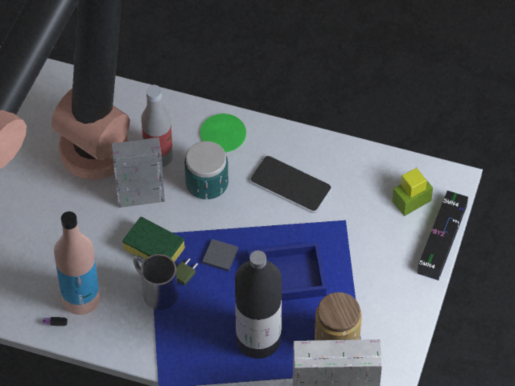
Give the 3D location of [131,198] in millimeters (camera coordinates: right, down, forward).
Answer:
(-257, 11, 4152)

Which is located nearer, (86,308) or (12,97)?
(12,97)

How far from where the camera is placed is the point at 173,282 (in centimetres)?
398.2

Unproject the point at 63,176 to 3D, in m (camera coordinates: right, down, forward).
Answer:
(-0.402, -0.034, 4.217)

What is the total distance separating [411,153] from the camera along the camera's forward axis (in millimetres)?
4245

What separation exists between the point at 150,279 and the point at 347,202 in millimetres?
442

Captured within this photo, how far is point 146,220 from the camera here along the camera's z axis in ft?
13.50

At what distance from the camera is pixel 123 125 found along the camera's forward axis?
4152 mm

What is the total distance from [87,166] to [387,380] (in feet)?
2.52

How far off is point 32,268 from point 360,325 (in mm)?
684

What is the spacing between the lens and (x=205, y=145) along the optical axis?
4141 millimetres

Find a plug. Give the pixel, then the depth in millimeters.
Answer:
[185,272], 4072 millimeters

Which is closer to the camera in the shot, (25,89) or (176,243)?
(25,89)

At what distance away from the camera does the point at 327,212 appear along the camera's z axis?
416.7 cm

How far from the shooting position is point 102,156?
414.9cm

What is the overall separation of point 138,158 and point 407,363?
26.28 inches

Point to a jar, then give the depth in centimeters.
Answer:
(338, 318), 388.4 centimeters

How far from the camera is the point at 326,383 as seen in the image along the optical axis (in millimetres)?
3809

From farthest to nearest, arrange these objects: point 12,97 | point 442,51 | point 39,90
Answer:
point 442,51 → point 39,90 → point 12,97
